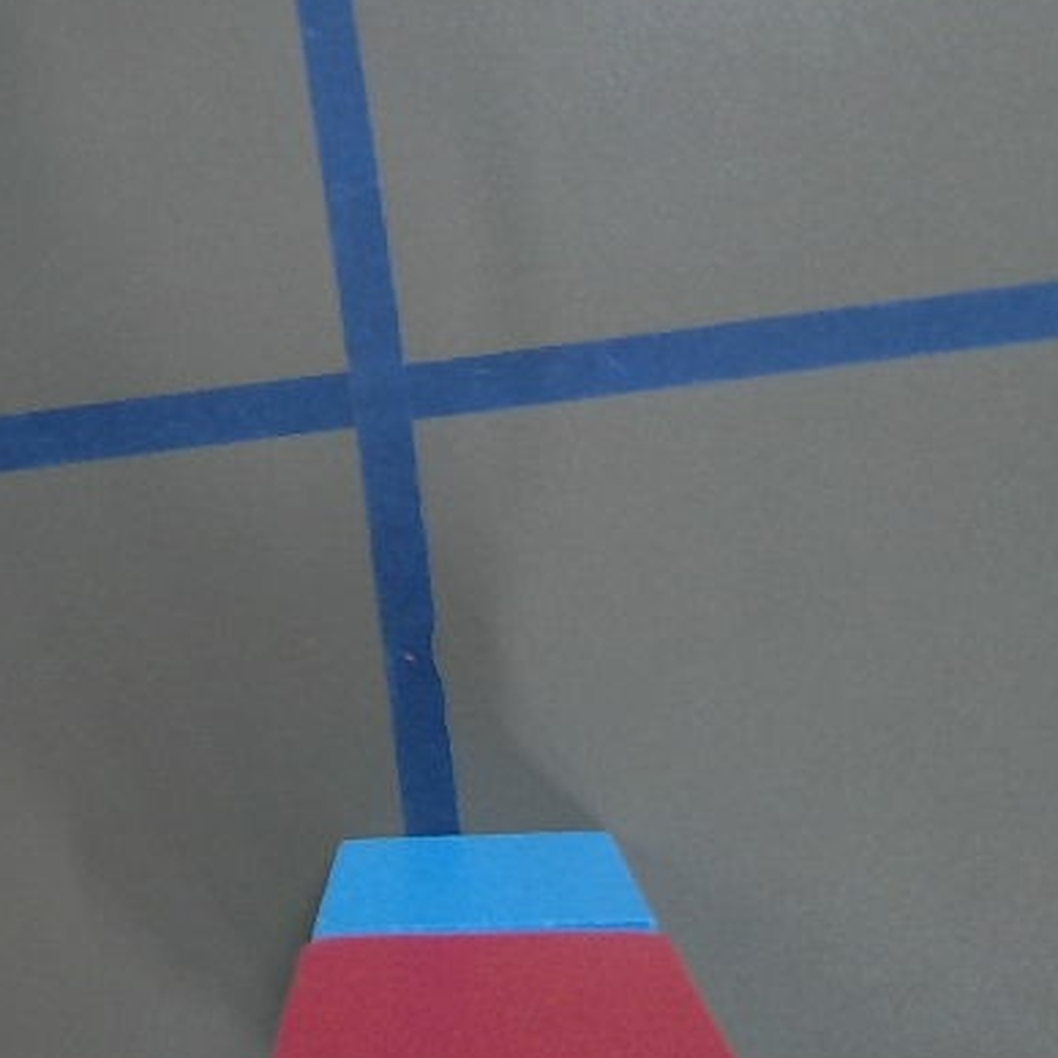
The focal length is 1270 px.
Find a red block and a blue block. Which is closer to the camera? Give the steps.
Red block: pixel (424, 1045), depth ≈ 13.9 cm
Blue block: pixel (383, 882), depth ≈ 19.4 cm
Comparison: 13.9 < 19.4
Closer: red block
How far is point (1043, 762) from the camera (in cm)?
22.3
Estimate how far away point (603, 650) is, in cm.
22.5
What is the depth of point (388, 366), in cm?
22.6
